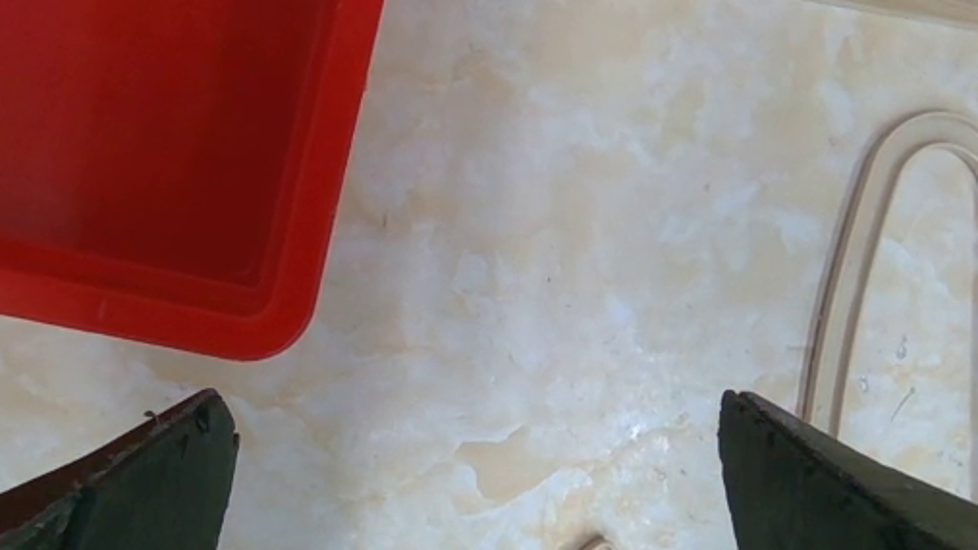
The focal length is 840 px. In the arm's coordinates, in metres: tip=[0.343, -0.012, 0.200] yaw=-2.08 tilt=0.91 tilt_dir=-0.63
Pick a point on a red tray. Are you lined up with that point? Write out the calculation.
Red tray: pixel (2, 112)
Where the gripper would land if lowered vertically: (400, 369)
Offset right in the image ≈ -0.146 m
Offset up in the image ≈ 0.094 m
Image right, in the arm's axes = (cos(yaw), sin(yaw)) = (cos(-2.08), sin(-2.08)) = (-0.487, -0.873)
Image up, in the arm's axes = (-sin(yaw), cos(yaw)) = (0.873, -0.487)
Move = offset right × image right + offset up × image up = -0.146 × (-0.487, -0.873) + 0.094 × (0.873, -0.487) = (0.153, 0.082) m
Goal = tip + move = (0.343, -0.012) + (0.153, 0.082) = (0.496, 0.070) m
Length of the move = √(0.153² + 0.082²) = 0.174 m
Lined up (within 0.02 m)? 0.174 ≥ 0.02, so no
